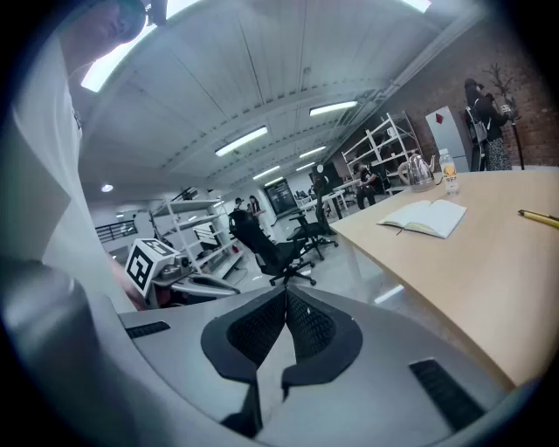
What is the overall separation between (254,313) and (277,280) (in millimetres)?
1768

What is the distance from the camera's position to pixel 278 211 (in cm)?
435.4

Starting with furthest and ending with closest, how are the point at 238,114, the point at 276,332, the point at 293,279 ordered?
the point at 238,114, the point at 293,279, the point at 276,332

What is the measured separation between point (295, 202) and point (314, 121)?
2.429 m

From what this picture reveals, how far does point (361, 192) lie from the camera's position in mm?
2526

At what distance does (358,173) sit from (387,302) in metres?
2.682

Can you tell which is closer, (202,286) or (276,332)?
(276,332)

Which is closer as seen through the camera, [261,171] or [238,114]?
[238,114]

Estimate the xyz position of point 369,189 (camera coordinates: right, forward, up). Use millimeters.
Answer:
(1696, 2346, 656)

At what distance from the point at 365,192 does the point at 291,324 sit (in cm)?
292.6

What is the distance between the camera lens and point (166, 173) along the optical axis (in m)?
2.099

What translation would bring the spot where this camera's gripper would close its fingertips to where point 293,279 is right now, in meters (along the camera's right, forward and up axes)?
(0.128, 1.484, -0.673)

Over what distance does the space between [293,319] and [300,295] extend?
2.7 cm

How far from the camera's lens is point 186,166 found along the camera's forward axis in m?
2.467

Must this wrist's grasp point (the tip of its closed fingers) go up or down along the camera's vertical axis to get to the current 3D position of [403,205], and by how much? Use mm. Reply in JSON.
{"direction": "up", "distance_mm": 133}

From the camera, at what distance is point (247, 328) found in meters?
0.062

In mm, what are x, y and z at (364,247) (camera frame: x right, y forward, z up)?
(244, 362, -76)

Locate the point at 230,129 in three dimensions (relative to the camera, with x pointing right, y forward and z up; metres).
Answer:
(-0.963, 1.964, 1.653)

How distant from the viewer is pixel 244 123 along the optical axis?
6.485 feet

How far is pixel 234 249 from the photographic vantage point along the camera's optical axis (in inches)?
136.47

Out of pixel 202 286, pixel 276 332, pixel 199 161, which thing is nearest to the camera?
pixel 276 332

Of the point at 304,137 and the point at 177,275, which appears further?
the point at 304,137

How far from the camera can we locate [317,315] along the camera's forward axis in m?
0.067

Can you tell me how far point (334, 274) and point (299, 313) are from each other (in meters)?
1.548

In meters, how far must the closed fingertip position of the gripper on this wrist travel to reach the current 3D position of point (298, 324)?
0.037

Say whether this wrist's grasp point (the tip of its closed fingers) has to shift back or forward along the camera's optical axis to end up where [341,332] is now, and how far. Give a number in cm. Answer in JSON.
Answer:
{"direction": "back", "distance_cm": 5.8}

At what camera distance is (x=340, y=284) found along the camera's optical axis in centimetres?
122.9
